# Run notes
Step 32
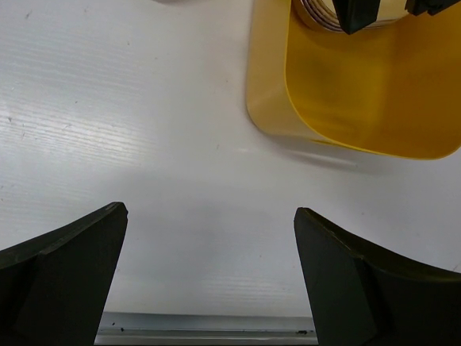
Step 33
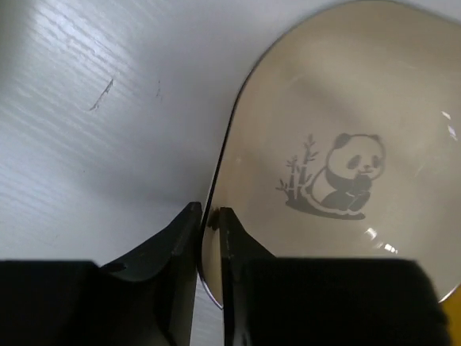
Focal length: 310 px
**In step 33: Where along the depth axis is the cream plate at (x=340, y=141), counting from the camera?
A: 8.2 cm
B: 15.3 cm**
B

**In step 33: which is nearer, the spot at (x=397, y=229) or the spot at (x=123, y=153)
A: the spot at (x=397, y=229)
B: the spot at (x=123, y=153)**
B

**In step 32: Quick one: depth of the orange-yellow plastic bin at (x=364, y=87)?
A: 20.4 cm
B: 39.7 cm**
B

